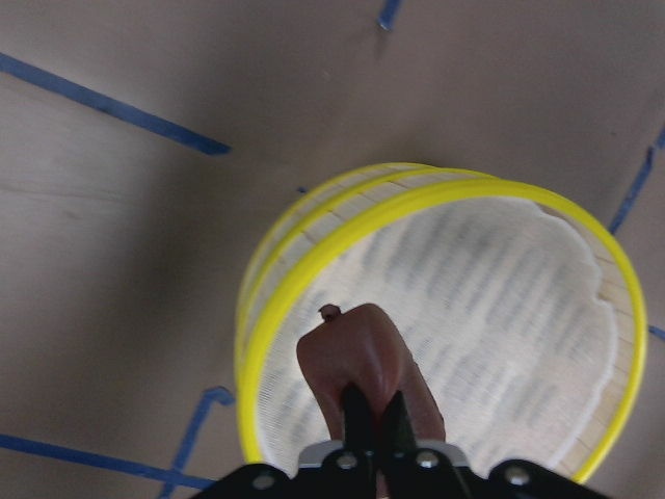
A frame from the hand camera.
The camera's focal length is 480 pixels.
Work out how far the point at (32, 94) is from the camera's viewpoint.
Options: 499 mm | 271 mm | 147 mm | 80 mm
271 mm
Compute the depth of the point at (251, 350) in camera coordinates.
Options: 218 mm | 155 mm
218 mm
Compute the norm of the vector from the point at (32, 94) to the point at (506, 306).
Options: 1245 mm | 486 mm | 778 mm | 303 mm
303 mm
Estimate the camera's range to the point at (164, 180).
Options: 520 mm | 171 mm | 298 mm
298 mm
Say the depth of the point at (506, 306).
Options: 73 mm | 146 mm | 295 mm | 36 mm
295 mm
